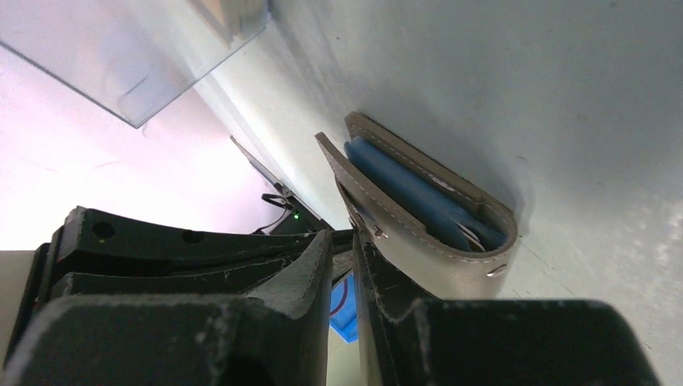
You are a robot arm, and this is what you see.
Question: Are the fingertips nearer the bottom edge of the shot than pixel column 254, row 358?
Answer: no

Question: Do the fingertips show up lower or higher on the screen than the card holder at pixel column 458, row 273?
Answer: higher

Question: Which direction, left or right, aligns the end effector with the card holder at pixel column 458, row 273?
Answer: right

